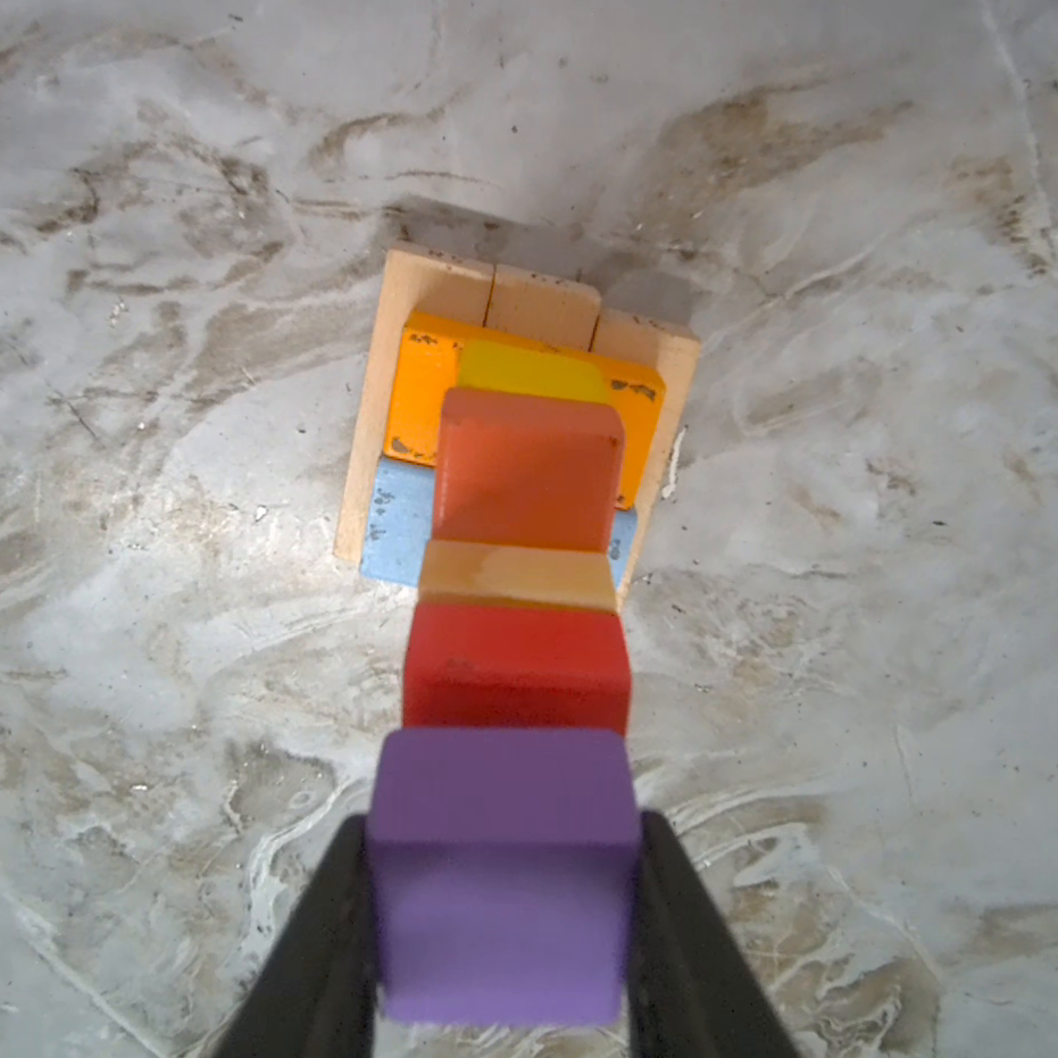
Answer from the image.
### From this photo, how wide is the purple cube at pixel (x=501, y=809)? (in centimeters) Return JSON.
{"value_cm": 2.8}

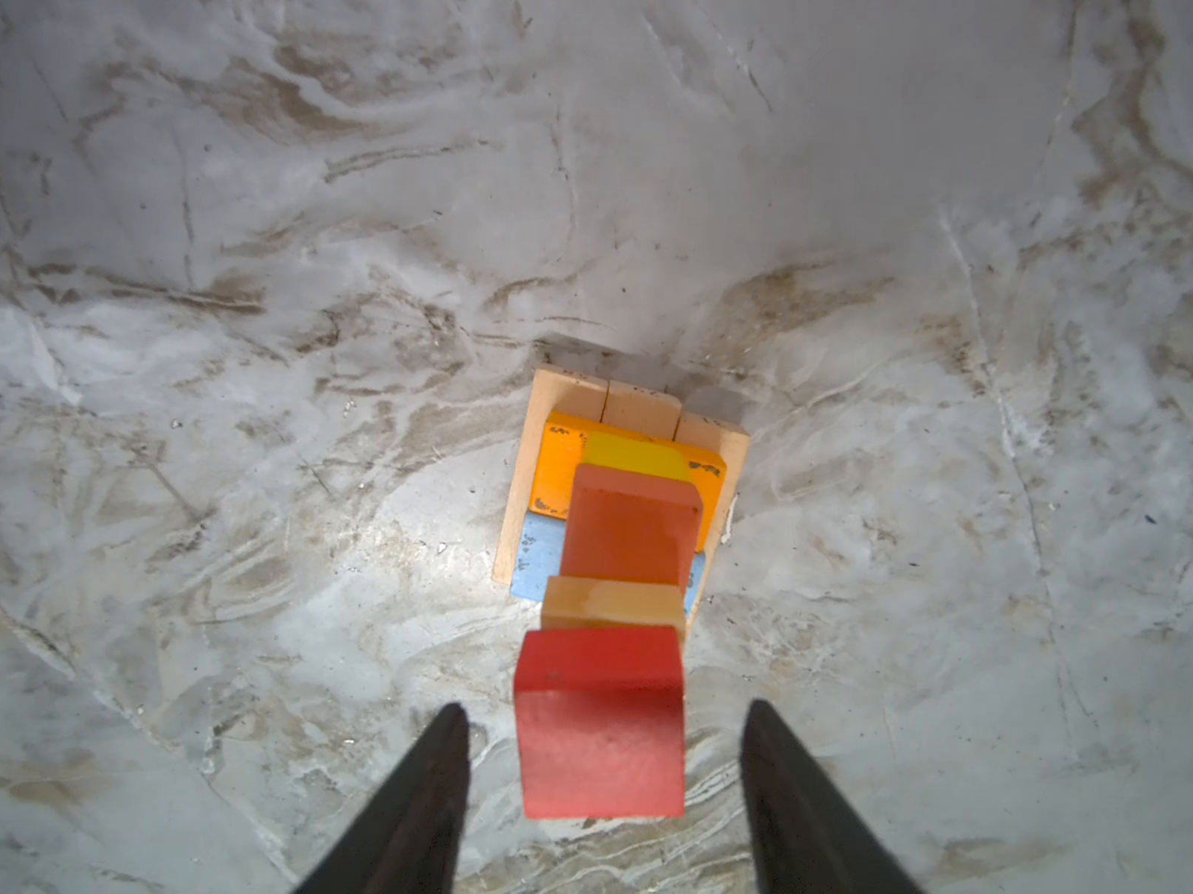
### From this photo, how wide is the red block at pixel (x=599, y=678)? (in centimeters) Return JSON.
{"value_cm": 2.9}

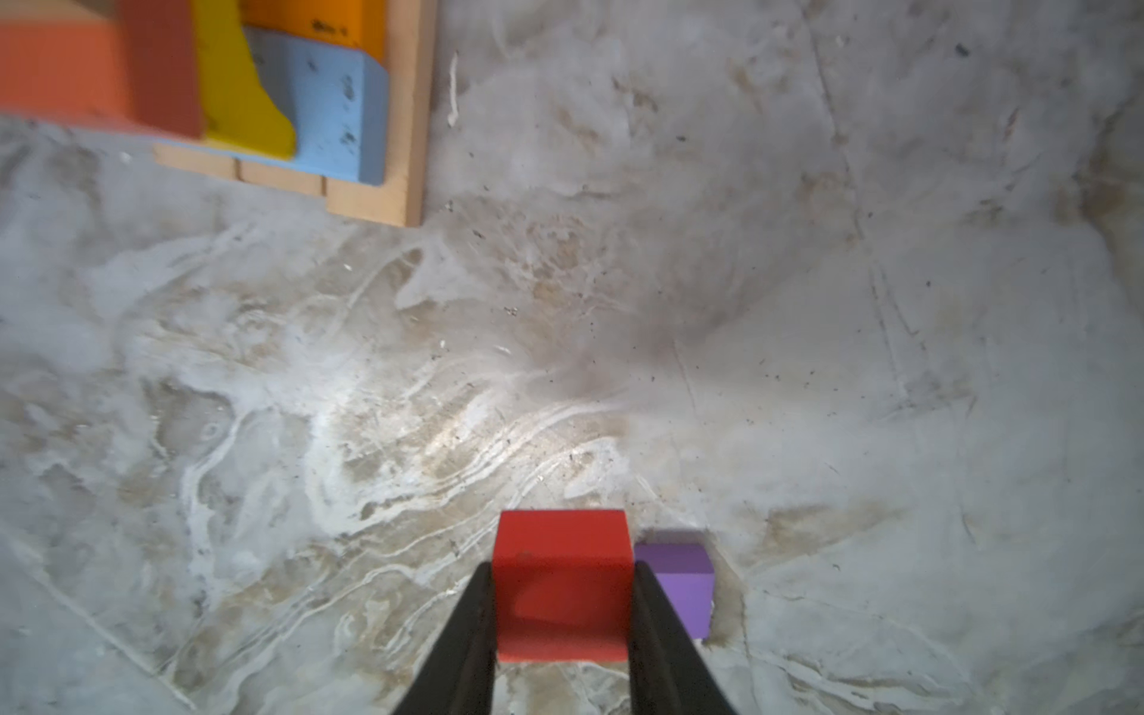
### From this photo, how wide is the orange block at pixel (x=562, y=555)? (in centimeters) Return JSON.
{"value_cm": 2.9}

